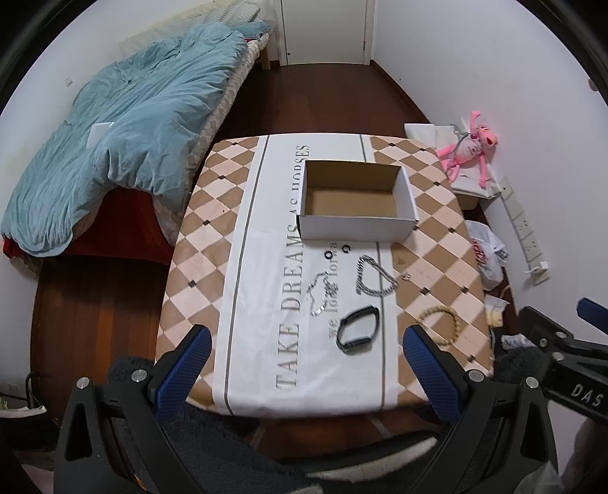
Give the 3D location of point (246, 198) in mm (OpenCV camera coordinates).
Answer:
(-114, -116, 434)

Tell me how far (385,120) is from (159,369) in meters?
1.649

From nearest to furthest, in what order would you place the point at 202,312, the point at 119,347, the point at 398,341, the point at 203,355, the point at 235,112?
the point at 203,355 → the point at 398,341 → the point at 202,312 → the point at 119,347 → the point at 235,112

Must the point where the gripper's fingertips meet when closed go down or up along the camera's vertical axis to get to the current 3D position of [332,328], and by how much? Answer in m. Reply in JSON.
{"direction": "down", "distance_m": 0.067}

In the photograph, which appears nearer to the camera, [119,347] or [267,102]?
[119,347]

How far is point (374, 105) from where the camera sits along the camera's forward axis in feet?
4.506

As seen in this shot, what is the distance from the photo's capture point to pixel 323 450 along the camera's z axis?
0.578 metres

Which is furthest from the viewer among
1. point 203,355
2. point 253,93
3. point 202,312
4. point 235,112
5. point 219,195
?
point 253,93

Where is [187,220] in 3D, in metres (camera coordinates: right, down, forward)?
(-0.233, -0.076, 0.421)

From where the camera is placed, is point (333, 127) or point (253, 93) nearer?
point (333, 127)

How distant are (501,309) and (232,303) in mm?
906

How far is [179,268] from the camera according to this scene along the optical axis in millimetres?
376

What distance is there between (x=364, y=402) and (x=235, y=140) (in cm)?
61.9

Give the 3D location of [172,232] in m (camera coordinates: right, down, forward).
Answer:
(-0.338, -0.067, 0.526)

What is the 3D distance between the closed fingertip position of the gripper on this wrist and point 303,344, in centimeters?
20.7

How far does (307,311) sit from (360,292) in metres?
0.086

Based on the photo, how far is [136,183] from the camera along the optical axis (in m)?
0.392

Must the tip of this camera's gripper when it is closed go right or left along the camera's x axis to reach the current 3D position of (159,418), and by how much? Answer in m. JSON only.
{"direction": "left", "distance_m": 0.050}

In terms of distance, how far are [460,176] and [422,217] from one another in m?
0.632

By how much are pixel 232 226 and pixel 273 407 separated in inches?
12.22

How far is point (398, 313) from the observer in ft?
1.080

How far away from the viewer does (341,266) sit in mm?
367

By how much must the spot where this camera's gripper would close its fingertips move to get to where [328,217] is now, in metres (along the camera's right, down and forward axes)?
(0.033, -0.093, 0.196)

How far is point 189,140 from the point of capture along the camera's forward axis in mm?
461

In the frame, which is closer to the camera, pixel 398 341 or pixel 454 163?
pixel 398 341

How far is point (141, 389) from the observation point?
0.184 feet

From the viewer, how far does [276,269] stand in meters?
0.369
